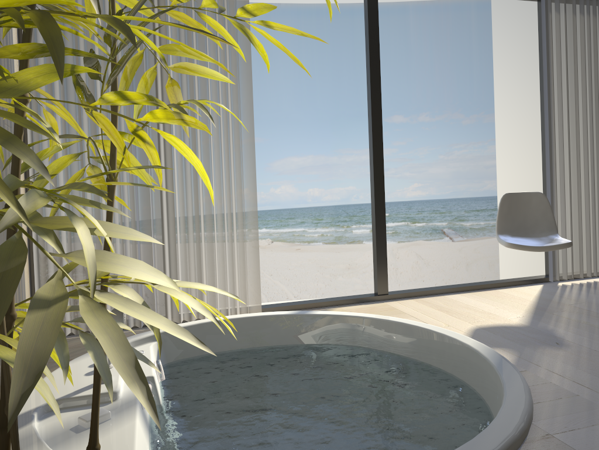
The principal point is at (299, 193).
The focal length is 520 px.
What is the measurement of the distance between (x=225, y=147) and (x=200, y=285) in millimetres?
2499

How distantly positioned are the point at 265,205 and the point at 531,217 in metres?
10.6

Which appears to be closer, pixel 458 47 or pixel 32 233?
pixel 32 233

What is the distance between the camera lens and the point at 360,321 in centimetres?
241

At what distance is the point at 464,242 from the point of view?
13966 millimetres

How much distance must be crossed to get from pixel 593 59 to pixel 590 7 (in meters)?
0.37

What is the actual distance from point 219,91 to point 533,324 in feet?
6.96

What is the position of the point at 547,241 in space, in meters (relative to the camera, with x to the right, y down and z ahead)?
(1.48, 0.29, 3.10)

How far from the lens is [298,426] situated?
1638 millimetres

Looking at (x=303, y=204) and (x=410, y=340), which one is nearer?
(x=410, y=340)

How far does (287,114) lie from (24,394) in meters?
13.6

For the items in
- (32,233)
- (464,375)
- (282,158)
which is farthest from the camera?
(282,158)

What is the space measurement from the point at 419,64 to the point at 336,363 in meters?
12.8

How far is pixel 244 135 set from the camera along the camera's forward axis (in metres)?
3.03

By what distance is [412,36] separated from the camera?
13.9m

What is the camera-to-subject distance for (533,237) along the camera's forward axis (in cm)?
326

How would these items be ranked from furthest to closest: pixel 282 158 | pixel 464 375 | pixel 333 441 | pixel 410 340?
pixel 282 158
pixel 410 340
pixel 464 375
pixel 333 441

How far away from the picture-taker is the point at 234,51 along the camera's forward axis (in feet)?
9.75

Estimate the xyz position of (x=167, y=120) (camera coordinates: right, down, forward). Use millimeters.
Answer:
(-123, -68, 483)

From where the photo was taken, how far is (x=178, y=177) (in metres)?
2.94

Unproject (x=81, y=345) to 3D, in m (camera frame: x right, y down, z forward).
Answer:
(-0.94, 0.65, 2.23)

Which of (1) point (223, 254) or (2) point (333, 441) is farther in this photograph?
(1) point (223, 254)

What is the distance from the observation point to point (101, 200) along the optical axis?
2760 millimetres
